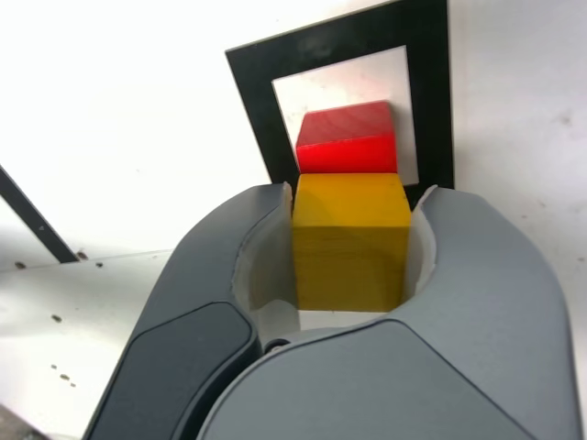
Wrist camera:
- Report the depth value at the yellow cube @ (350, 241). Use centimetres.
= 11.6
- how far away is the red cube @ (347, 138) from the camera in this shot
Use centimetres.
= 14.2
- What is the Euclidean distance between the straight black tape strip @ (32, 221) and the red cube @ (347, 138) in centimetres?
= 23.7
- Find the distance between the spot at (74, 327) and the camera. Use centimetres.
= 33.2
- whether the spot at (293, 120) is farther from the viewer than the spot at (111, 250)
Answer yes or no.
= no
